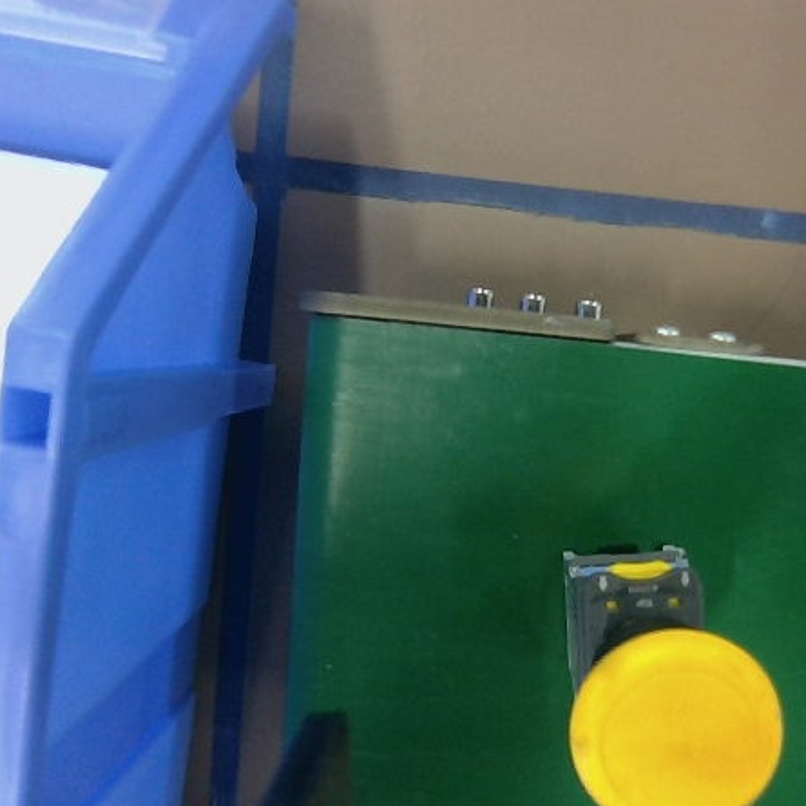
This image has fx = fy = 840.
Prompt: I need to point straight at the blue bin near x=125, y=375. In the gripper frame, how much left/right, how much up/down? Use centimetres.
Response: Left: 9.5 cm, then up: 6.8 cm

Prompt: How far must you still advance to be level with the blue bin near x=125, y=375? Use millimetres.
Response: 26 mm

